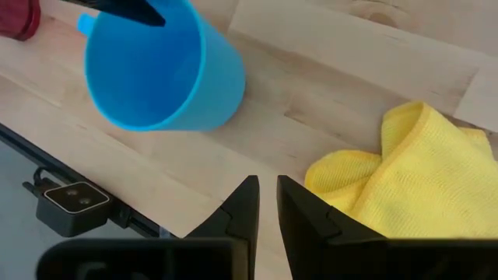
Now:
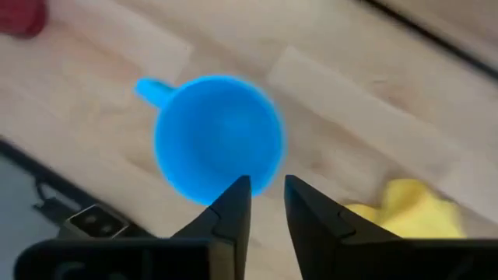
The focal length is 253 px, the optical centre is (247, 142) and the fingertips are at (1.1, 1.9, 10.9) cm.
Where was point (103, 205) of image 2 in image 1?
[91, 183]
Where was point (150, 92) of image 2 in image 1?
[86, 29]
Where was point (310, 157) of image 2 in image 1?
[284, 102]
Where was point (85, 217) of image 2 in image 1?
[65, 191]
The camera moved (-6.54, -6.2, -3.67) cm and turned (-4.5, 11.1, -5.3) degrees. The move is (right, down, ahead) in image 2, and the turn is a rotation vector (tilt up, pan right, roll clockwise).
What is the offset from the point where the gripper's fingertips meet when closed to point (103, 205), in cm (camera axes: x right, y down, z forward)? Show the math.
In image 1: (91, 183)
Lens distortion: small
Without the rotation = (91, 183) rotated by (4.5, -11.1, 5.3) degrees = (12, 148)
Disparity in x = 12 - 103 = -91 px
Pixels from centre = 12 - 247 = -235 px
Depth = (focal length × move right - pixels from centre × move ahead) / disparity = (253 × (-6.54) - (-235) × (-3.67)) / (-91) = (-1654.62 - 862.45) / (-91) = -2517.07 / (-91) = 27.7 cm
Right of the camera ≈ -15.9 cm
Down from the camera ≈ 7.0 cm
From the fingertips = (right, down, depth) - fingertips = (-15.9, 7.0, 27.7) - (1.1, 1.9, 10.9) = (-17.0, 5.1, 16.8) cm
Between the fingers? no
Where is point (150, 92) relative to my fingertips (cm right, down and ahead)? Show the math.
In image 1: (86, 29)
Lens distortion: small
Without the rotation = (86, 29) rotated by (4.5, -11.1, 5.3) degrees = (12, -37)
Disparity in x = 12 - 150 = -138 px
Pixels from centre = 12 - 247 = -235 px
Depth = (focal length × move right - pixels from centre × move ahead) / disparity = (253 × (-6.54) - (-235) × (-3.67)) / (-138) = (-1654.62 - 862.45) / (-138) = -2517.07 / (-138) = 18.2 cm
Right of the camera = (x - centre x) × depth / focal length = (150 - 247) × 18.2 / 253 = -7.0 cm
Down from the camera = (y - centre y) × depth / focal length = (92 - 142) × 18.2 / 253 = -3.6 cm
From the fingertips = (right, down, depth) - fingertips = (-7.0, -3.6, 18.2) - (1.1, 1.9, 10.9) = (-8.1, -5.5, 7.3) cm
Between the fingers? no
